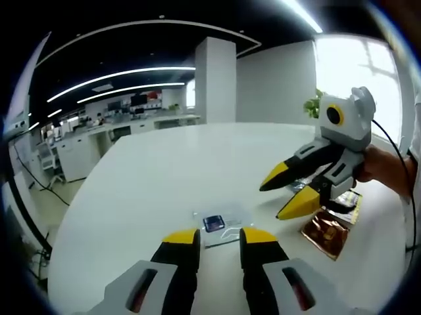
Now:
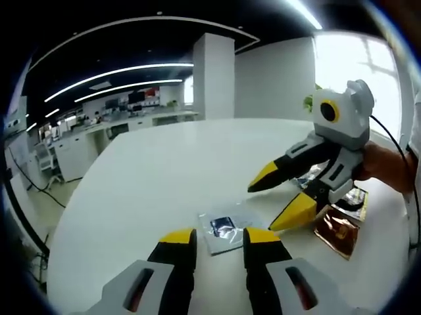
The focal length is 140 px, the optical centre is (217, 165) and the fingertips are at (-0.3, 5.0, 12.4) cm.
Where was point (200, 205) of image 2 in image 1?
[200, 206]
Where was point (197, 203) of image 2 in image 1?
[197, 204]
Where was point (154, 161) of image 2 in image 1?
[155, 163]
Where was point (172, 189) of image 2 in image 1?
[171, 189]
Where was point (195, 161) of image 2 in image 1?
[194, 164]
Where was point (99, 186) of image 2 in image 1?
[103, 186]
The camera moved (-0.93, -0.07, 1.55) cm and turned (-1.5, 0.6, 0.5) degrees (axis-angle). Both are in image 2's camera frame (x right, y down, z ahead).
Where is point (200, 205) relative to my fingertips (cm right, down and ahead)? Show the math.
Same point in image 1: (200, 206)
Lens distortion: small
With the camera's turn undone = (200, 206) rotated by (1.5, -0.6, -0.5) degrees = (199, 202)
Shift in y = 202 − 205 = -3 px, too small to triangulate
Estimated depth ≈ 16.0 cm
Right of the camera ≈ -1.9 cm
Down from the camera ≈ 4.8 cm
From the fingertips = (right, down, depth) − fingertips = (-1.9, 4.8, 16.0) − (-0.3, 5.0, 12.4) = (-1.6, -0.2, 3.6) cm
Would closing now pinch that exact spot? no
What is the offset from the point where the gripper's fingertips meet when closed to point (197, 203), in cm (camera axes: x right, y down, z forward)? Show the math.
Same point in image 1: (197, 204)
Lens distortion: small
With the camera's turn undone = (197, 204) rotated by (1.5, -0.6, -0.5) degrees = (196, 200)
Shift in y = 200 − 203 = -3 px, too small to triangulate
Estimated depth ≈ 16.2 cm
Right of the camera ≈ -2.3 cm
Down from the camera ≈ 4.6 cm
From the fingertips = (right, down, depth) − fingertips = (-2.3, 4.6, 16.2) − (-0.3, 5.0, 12.4) = (-2.0, -0.4, 3.8) cm
Would closing now pinch that exact spot? no
